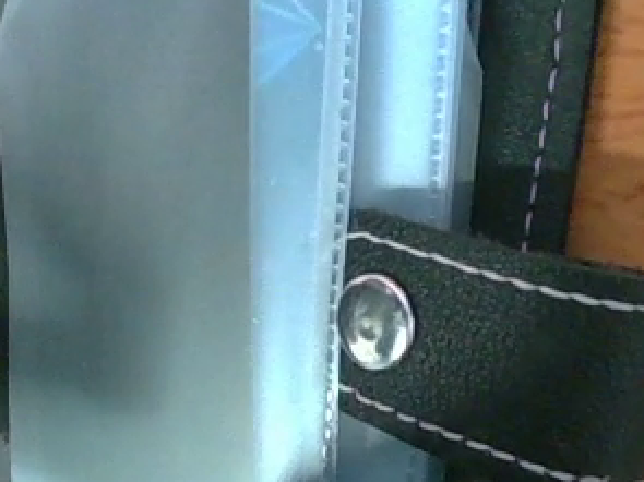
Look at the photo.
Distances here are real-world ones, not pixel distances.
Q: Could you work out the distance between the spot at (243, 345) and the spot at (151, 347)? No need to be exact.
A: 14 millimetres
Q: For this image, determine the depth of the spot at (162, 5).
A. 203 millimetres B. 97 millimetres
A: B
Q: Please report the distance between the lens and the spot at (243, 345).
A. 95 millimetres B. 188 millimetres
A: A
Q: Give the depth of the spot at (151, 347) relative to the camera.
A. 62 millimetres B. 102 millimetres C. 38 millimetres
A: B
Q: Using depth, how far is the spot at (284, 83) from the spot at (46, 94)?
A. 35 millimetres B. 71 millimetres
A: A
